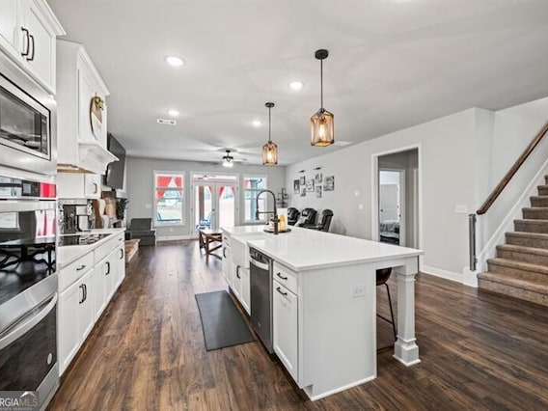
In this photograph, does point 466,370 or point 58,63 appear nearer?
point 466,370

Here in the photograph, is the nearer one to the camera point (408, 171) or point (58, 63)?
point (58, 63)

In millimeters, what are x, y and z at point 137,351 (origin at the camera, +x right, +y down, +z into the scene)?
(-1123, 1211, 2305)

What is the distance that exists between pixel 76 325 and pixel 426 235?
4.64 m

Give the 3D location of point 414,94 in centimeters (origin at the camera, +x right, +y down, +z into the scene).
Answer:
(175, -138, 327)

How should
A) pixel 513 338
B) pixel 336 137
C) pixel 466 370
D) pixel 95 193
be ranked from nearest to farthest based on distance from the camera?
pixel 466 370
pixel 513 338
pixel 95 193
pixel 336 137

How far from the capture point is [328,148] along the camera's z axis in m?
6.74

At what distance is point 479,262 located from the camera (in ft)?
12.0

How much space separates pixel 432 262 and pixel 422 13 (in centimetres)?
369

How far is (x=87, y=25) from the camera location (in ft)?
7.01

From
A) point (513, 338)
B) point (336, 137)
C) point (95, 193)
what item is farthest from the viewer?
point (336, 137)

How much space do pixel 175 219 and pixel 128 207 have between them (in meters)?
1.34

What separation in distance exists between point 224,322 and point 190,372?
0.81 m

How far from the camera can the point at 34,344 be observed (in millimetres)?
1504

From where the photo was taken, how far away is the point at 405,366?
1.96 meters

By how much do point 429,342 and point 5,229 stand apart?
2.91 m

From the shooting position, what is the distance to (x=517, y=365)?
6.23 feet

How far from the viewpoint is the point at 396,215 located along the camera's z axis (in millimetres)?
8416

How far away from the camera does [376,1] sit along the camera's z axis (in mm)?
1775

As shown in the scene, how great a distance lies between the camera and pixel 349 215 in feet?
21.1

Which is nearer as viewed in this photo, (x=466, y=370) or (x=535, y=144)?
(x=466, y=370)

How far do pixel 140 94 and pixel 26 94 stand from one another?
222cm

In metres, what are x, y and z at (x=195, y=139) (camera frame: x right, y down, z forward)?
(-1.67, -1.42, 5.90)
